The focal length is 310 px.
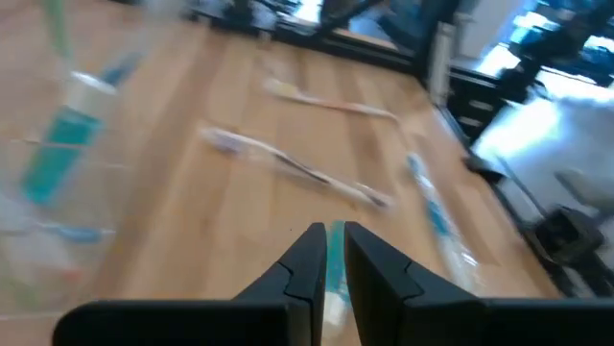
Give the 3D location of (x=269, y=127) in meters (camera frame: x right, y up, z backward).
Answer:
(-0.047, 0.057, -0.367)

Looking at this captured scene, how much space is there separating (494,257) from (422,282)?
0.293m

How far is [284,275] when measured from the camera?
6.7 centimetres

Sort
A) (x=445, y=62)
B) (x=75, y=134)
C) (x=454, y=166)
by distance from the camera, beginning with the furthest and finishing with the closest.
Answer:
1. (x=445, y=62)
2. (x=454, y=166)
3. (x=75, y=134)

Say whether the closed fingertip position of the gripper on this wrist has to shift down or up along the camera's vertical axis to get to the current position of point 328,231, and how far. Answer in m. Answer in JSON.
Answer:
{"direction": "down", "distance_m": 0.029}

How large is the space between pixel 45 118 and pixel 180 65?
0.181 m

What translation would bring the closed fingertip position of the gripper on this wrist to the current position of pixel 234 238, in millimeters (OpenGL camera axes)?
(-68, -30, -133)

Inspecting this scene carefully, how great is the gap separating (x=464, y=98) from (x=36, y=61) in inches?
28.36

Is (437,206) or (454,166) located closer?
(437,206)

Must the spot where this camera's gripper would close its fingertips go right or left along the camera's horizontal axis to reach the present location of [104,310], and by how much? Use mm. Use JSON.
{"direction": "left", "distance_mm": 33}

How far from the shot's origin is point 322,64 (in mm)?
550

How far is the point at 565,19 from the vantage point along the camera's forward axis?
1.917 ft

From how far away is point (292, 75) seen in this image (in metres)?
0.484

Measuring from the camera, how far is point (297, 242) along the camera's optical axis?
0.087m

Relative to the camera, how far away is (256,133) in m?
0.352

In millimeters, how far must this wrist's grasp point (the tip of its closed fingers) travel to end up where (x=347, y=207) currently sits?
195

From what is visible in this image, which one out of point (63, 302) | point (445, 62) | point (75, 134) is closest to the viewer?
point (63, 302)

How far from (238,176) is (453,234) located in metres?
0.212

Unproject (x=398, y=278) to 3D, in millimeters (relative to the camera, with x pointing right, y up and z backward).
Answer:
(19, -22, -66)

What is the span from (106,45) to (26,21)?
0.335ft

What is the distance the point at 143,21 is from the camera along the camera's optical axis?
0.491 m

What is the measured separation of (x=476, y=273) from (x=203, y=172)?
0.265 metres

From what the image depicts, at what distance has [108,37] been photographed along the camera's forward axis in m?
0.425

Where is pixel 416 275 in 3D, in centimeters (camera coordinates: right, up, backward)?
(2.3, -2.2, -6.7)

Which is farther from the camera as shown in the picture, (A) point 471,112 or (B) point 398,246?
(A) point 471,112

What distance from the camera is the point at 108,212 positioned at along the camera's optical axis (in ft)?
0.753

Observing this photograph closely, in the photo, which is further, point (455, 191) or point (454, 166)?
point (454, 166)
